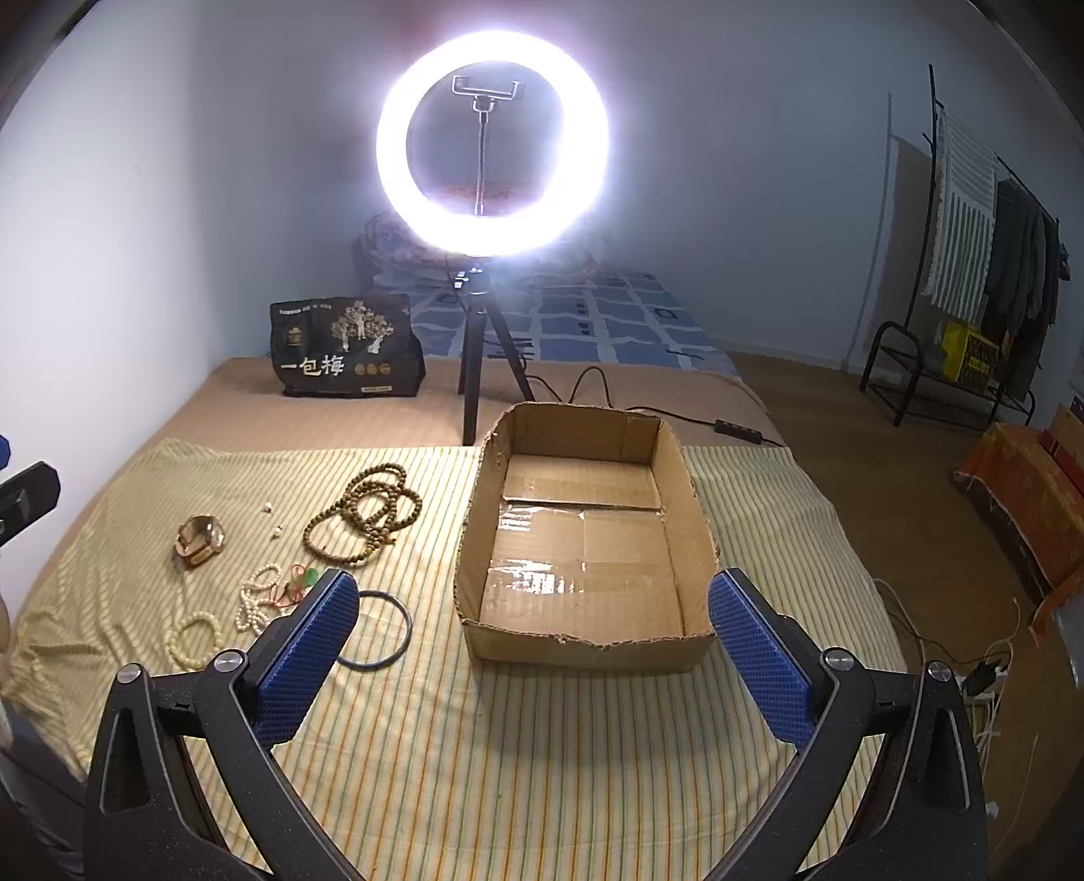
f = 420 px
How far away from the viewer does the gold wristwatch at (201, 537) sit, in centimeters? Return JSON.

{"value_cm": 32.6}

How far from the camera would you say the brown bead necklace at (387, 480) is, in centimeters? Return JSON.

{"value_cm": 42.0}

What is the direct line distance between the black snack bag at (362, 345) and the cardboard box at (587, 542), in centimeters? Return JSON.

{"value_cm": 40.6}

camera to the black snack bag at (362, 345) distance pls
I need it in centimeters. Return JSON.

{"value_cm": 53.6}

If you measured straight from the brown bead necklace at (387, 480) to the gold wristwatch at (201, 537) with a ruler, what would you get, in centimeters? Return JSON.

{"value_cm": 22.2}

